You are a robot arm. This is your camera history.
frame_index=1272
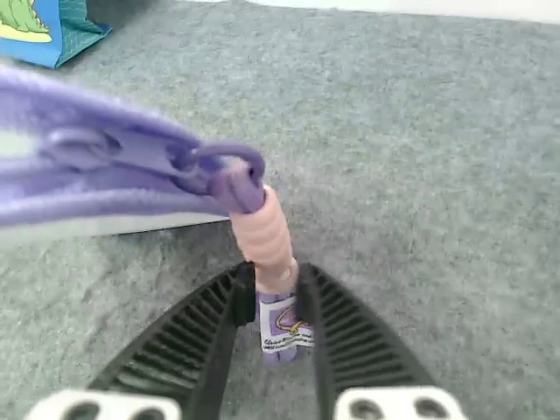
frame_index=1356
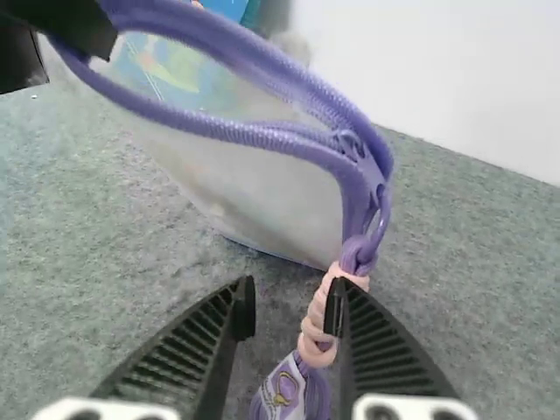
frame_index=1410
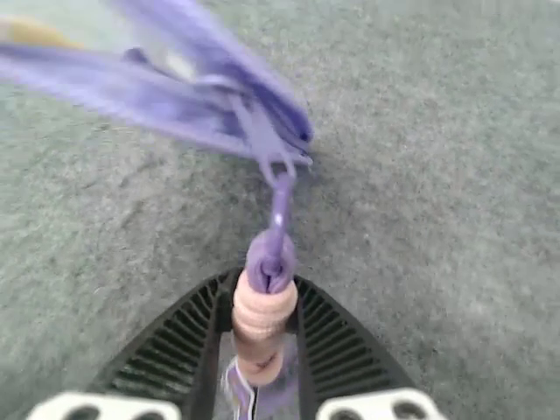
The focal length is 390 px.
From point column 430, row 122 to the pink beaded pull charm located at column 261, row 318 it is 231 mm.
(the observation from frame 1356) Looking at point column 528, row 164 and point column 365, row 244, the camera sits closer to point column 365, row 244.
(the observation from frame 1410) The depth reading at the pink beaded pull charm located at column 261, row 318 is 104 mm.
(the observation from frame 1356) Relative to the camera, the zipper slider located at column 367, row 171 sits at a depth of 141 mm.
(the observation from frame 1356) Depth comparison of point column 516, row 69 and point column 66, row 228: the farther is point column 516, row 69.
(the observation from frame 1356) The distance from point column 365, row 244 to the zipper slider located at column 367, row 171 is 29 mm.
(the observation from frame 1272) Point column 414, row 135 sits 277 mm from the camera.
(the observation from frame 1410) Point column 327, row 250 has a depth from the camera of 238 mm.
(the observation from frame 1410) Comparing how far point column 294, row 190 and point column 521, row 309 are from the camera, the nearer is point column 521, row 309.
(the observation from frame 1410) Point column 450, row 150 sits 272 mm from the camera.
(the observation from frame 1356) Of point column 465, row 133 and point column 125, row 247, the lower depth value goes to point column 125, row 247.
